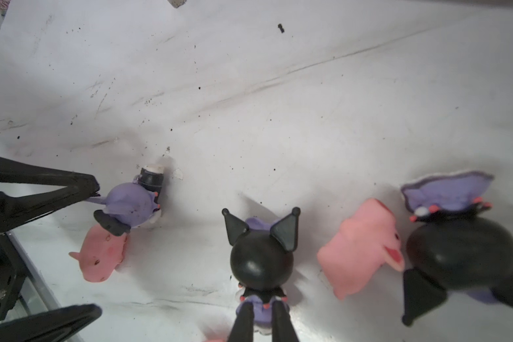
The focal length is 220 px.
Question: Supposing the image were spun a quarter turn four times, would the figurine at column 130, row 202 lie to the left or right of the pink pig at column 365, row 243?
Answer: left

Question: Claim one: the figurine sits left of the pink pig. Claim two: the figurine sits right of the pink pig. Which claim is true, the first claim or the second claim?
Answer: the first claim

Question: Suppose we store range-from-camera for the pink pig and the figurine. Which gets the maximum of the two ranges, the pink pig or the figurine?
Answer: the figurine

